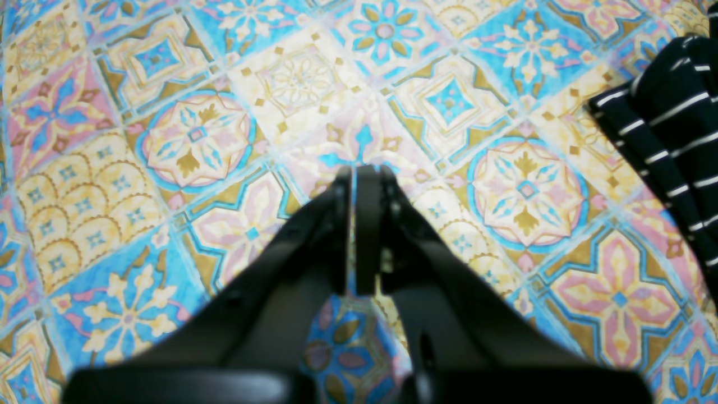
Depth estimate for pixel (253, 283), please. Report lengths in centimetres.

6.7 cm.

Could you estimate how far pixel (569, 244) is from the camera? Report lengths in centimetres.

20.5 cm.

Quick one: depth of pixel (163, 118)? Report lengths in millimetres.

233 mm.

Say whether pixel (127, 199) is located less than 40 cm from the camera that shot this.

Yes.

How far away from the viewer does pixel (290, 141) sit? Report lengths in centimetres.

22.8 cm.

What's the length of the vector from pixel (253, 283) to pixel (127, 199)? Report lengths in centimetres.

20.6 cm.

